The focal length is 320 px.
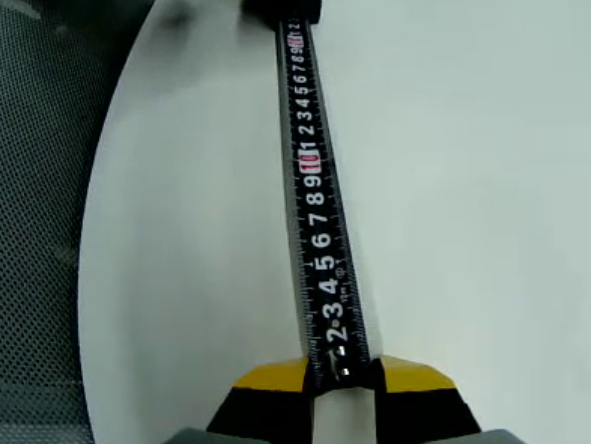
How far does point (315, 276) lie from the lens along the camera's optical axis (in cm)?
12.8

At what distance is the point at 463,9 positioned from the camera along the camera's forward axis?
19.9 centimetres

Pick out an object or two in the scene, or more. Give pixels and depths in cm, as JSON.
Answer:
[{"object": "thin numbered blade", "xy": [315, 200], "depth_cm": 14.1}]

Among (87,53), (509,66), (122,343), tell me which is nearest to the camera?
(122,343)

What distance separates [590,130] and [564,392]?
0.174 metres

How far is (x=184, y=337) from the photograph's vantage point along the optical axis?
0.480 feet

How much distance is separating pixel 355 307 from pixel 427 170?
0.271 feet

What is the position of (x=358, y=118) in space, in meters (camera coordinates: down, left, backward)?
(-0.059, -0.035, -0.173)

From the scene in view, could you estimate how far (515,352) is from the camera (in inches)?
4.53

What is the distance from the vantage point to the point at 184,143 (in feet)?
0.618

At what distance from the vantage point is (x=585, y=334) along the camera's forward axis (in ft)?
0.351

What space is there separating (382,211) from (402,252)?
0.022 metres

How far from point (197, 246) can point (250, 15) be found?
19.8 cm

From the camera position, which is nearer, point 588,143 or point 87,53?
point 588,143

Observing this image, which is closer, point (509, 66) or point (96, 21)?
point (509, 66)

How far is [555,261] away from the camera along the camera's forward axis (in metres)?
0.124

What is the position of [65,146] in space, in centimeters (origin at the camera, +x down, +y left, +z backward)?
(-5.5, 18.2, -19.7)

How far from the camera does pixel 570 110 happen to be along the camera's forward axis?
15.1 cm
